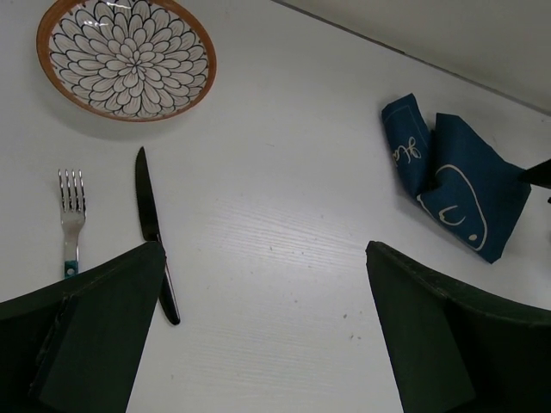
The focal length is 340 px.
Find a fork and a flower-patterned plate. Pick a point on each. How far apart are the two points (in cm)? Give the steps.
Fork: at (71, 215), depth ≈ 36.6 cm
Flower-patterned plate: at (126, 58), depth ≈ 43.6 cm
Difference across the image ≈ 20.7 cm
Depth difference = 43.6 - 36.6 = 7.0 cm
Straight-line distance = √(difference across the image² + depth difference²) = √(20.7² + 7.0²) = 21.9 cm
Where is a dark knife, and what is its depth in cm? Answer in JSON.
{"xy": [151, 224], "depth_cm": 38.9}
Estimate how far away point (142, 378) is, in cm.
34.4
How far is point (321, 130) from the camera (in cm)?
51.3
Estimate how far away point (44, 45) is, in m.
0.384
